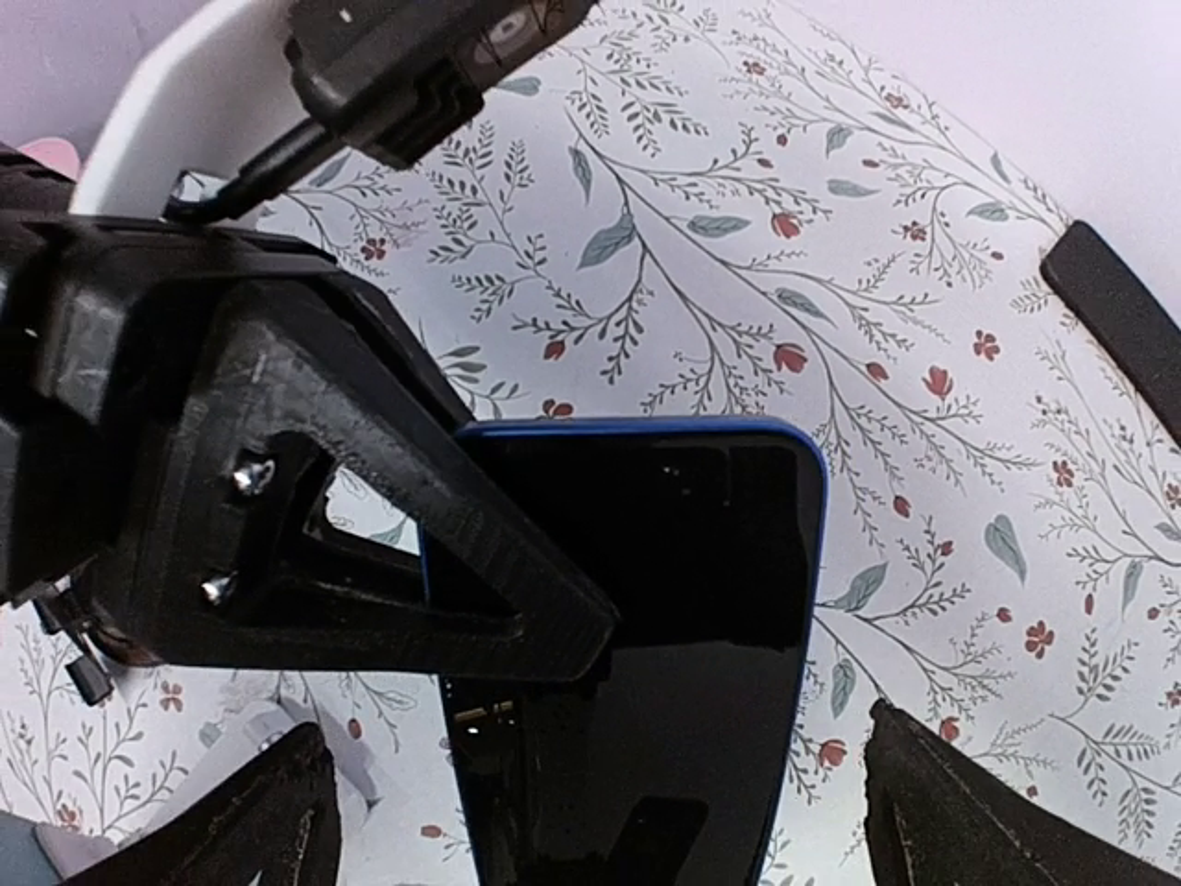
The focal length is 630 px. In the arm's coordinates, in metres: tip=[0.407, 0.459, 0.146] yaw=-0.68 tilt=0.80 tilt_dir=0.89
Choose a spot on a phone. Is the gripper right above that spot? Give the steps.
Phone: at (633, 774)
Where the gripper would land: (601, 746)
Gap right in the picture ~ 0.007 m
Gap up in the picture ~ -0.007 m
Picture right, in the arm's axes = (cos(yaw), sin(yaw)) = (cos(-0.68), sin(-0.68)) = (0.778, -0.629)
Picture up, in the arm's axes = (-sin(yaw), cos(yaw)) = (0.629, 0.778)
Move = gap right * picture right + gap up * picture up = 0.007 * (0.778, -0.629) + (-0.007) * (0.629, 0.778) = (0.001, -0.010) m
New position = tip + move = (0.407, 0.459) + (0.001, -0.010) = (0.408, 0.449) m
Length of the move = sqrt(0.001**2 + (-0.010)**2) = 0.010 m
Lined up (within 0.02 m)? 0.010 < 0.02, so yes
